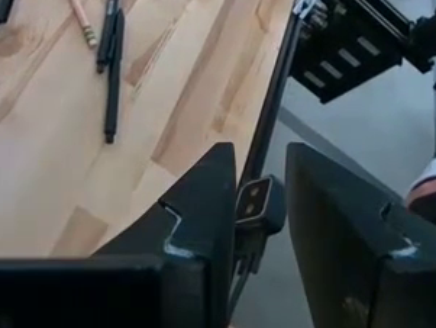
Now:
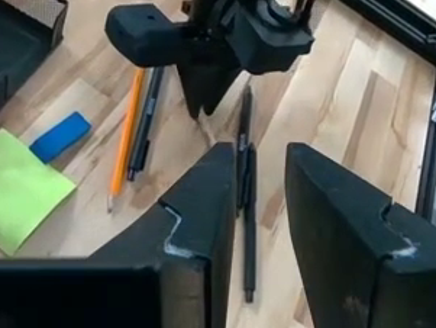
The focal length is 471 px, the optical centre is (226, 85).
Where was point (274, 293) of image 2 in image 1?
[134, 137]
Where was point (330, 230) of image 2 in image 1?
on the gripper
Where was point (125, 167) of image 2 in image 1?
out of view
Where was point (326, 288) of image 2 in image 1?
on the gripper
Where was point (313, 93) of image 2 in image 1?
out of view
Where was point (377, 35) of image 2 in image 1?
out of view
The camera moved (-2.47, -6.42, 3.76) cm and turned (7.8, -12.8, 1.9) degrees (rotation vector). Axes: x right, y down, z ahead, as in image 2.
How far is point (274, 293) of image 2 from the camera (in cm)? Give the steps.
Same point in image 1: (134, 137)
Lens distortion: small
Corrected for the turn = (134, 137) rotated by (-7.8, 12.8, -1.9) degrees = (242, 203)
Disparity in y = 203 − 293 = -90 px
Pixels from centre = 203 − 85 = 118 px
Depth = (focal length × move down − pixels from centre × move ahead) / disparity = (471 × (-6.42) − 118 × 3.76) / (-90) = (-3023.82 − 443.68) / (-90) = -3467.5 / (-90) = 38.5 cm
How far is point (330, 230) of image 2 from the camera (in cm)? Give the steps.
Same point in image 1: it moves with the camera, so can't triangulate
Depth ≈ 7.3 cm
